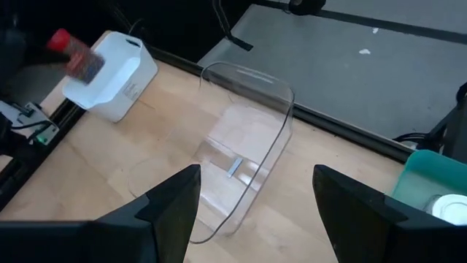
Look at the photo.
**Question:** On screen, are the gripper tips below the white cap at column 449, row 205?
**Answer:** No

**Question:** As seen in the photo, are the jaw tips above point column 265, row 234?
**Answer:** Yes

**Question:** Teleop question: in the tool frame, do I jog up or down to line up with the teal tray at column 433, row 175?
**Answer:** Down

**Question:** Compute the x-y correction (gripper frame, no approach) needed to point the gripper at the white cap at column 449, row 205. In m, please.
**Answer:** Right by 0.197 m, then down by 0.090 m

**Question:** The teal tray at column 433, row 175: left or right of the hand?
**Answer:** Right

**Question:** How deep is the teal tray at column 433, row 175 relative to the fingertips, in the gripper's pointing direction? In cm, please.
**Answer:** Approx. 18.5 cm

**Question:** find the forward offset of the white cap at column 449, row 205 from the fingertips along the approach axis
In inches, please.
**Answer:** Approx. 3.6 in

